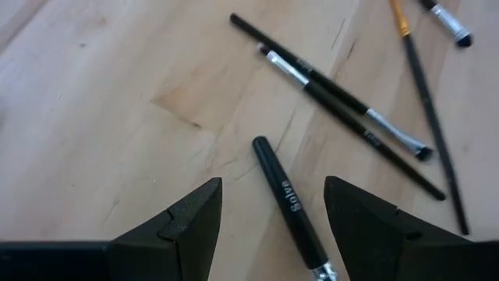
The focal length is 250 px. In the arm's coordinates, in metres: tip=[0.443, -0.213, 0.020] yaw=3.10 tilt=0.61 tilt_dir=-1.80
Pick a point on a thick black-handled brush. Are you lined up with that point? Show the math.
Thick black-handled brush: pixel (290, 204)
Going straight down, the gripper lands at: (262, 191)
Gap right in the image ≈ 0.012 m
Gap up in the image ≈ -0.007 m
Image right, in the arm's axes = (cos(yaw), sin(yaw)) = (cos(3.10), sin(3.10)) = (-0.999, 0.042)
Image up, in the arm's axes = (-sin(yaw), cos(yaw)) = (-0.042, -0.999)
Move = gap right × image right + gap up × image up = 0.012 × (-0.999, 0.042) + (-0.007) × (-0.042, -0.999) = (-0.012, 0.007) m
New position = tip + move = (0.443, -0.213) + (-0.012, 0.007) = (0.431, -0.206) m
Distance to move = √((-0.012)² + 0.007²) = 0.014 m
Lined up (within 0.02 m)? 0.014 < 0.02, so yes
